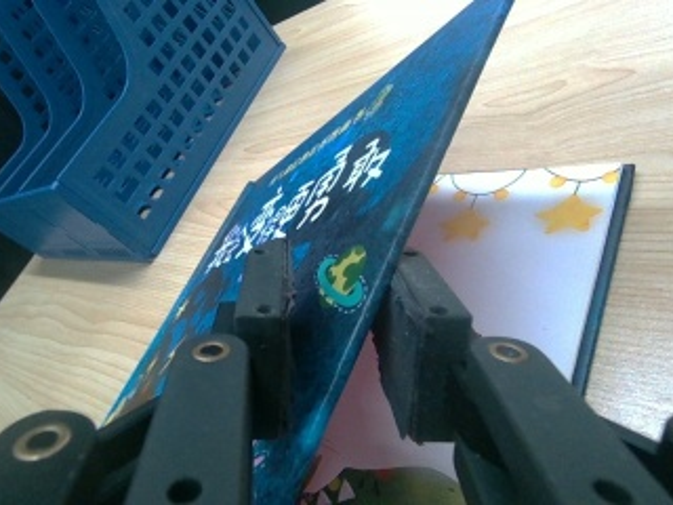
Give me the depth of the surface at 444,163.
23.2 cm
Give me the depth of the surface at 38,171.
34.6 cm
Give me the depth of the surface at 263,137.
36.1 cm
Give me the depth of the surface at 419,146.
11.2 cm
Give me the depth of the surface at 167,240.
34.6 cm
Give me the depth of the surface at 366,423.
16.8 cm
